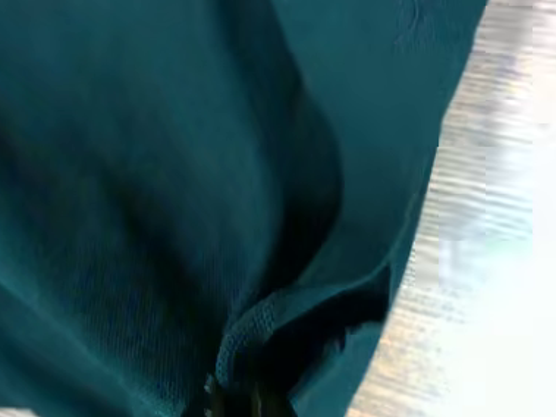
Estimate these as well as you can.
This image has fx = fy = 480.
The depth of the spot at pixel (x=22, y=394) is 10 inches.
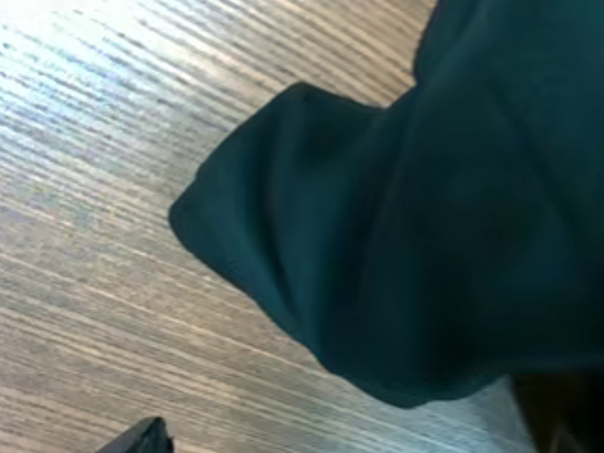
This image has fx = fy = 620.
The depth of the spot at pixel (x=176, y=95) is 7 inches.
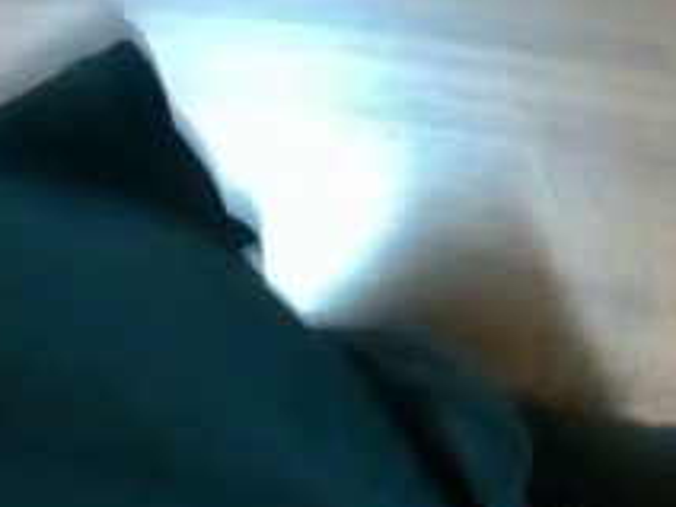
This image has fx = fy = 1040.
The depth of the spot at pixel (x=288, y=74) is 20 inches.
